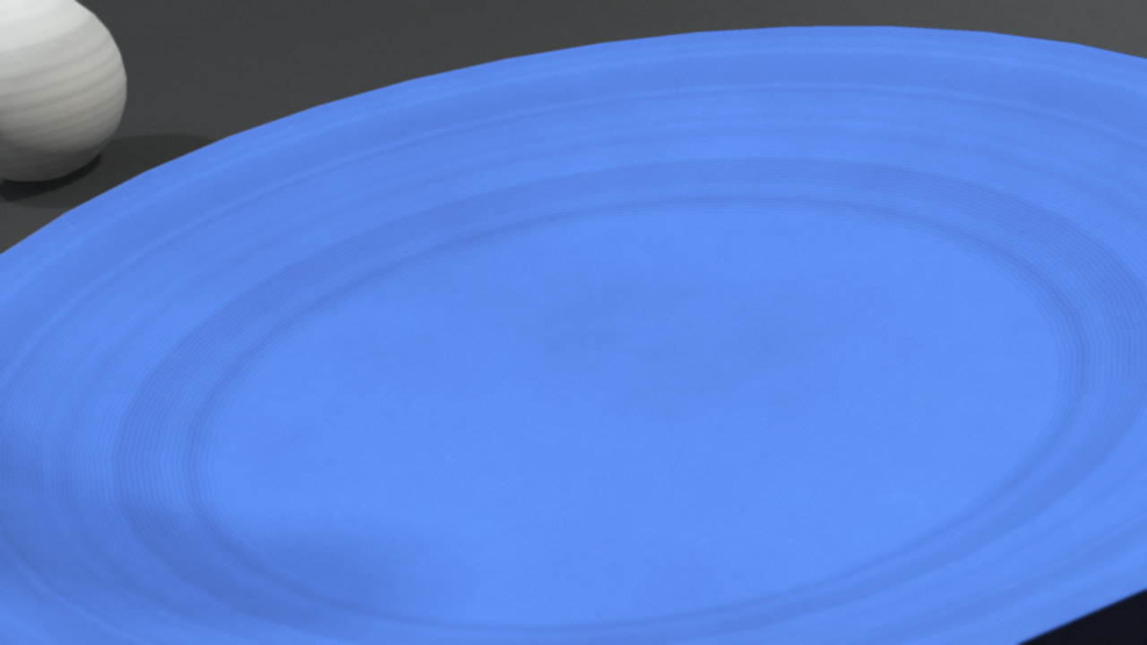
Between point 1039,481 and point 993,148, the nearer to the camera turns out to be point 1039,481.
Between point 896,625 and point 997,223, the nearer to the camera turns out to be point 896,625.
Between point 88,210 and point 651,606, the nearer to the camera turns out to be point 651,606.
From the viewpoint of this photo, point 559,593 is 9.8in away.
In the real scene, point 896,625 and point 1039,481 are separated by 2.0in, point to point.
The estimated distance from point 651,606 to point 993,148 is 5.3in.
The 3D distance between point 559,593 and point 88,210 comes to 5.6in.
